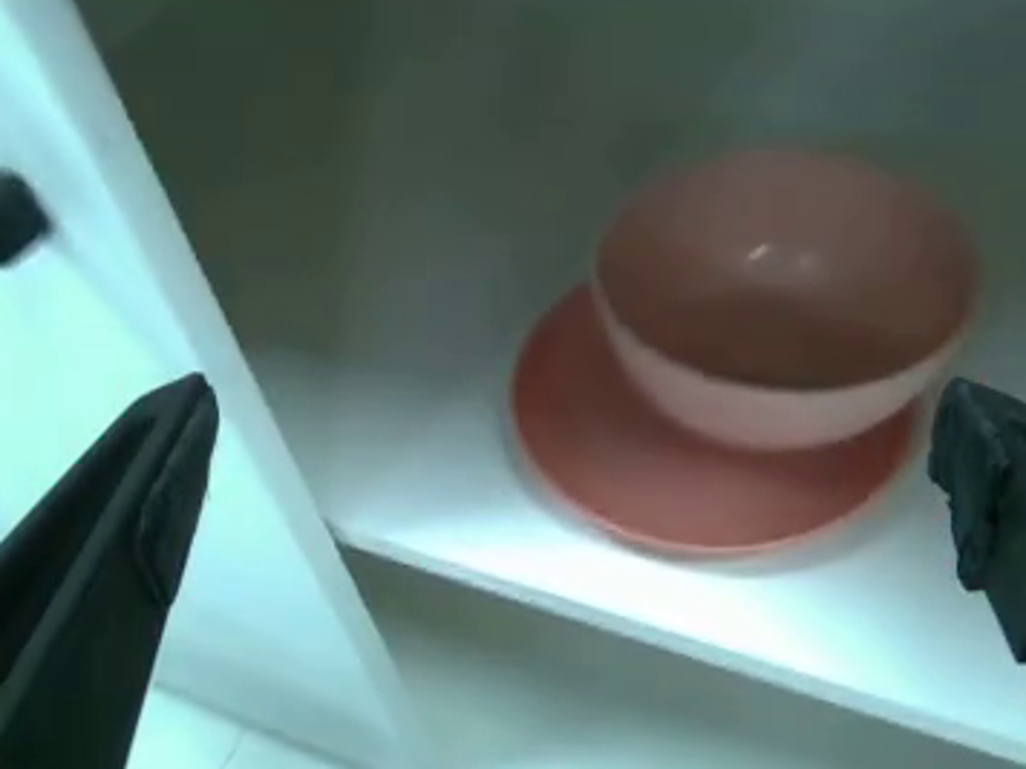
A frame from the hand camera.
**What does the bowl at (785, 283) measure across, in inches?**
About 5.0 inches across.

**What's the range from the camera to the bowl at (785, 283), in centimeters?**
38.7 centimeters.

